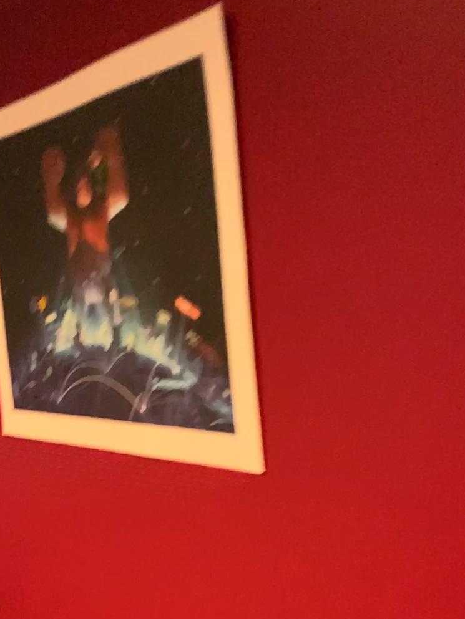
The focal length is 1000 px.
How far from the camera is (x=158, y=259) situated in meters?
0.68

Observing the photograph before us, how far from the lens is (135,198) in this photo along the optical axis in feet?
2.27

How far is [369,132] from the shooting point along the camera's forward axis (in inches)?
20.4

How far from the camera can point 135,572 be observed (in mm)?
745

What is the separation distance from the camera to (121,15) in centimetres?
70

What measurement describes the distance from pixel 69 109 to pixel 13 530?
404 millimetres

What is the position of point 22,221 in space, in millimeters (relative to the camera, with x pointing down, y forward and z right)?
(-73, 834, -175)

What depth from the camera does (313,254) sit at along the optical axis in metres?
0.56

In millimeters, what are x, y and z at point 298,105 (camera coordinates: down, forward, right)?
(-113, 561, 37)

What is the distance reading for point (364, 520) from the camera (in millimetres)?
544

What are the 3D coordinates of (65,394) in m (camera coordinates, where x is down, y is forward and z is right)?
(0.07, 0.81, -0.14)

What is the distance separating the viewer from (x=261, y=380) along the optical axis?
602 mm

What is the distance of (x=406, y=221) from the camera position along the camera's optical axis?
50 centimetres

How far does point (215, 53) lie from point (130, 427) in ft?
0.90
